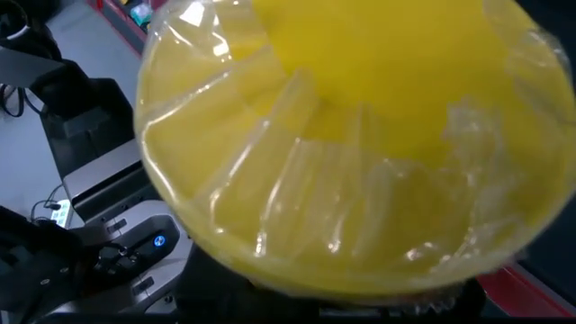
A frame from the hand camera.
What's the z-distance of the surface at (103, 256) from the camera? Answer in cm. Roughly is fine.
It's about 40cm away.

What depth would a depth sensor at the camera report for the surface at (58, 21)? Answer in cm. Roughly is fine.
Estimated at 201cm.

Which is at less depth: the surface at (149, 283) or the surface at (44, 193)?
The surface at (149, 283) is nearer.

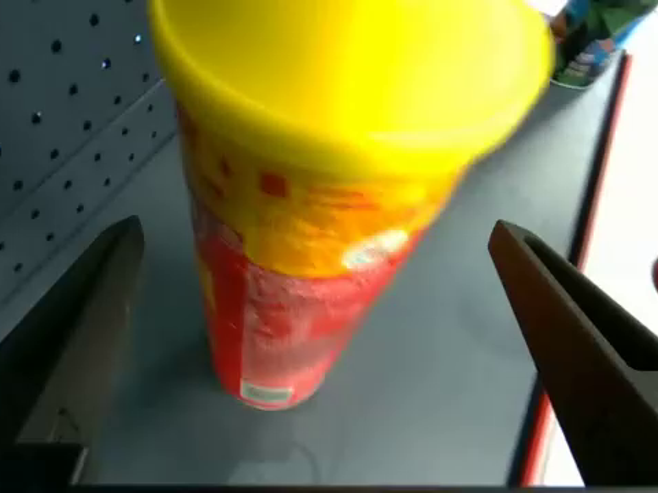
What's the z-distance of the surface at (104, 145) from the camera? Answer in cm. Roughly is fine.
It's about 27cm away.

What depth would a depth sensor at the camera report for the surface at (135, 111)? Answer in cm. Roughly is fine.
Estimated at 28cm.

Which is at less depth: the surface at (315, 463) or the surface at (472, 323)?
The surface at (315, 463) is nearer.

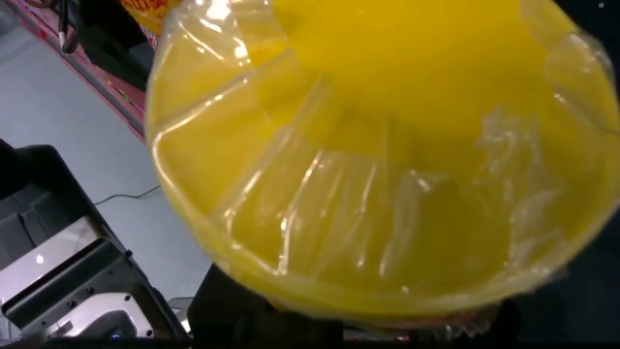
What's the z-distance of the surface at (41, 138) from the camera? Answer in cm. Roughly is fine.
It's about 158cm away.

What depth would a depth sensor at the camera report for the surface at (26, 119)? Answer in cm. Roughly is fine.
Estimated at 164cm.

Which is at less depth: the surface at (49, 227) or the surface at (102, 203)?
The surface at (49, 227) is nearer.

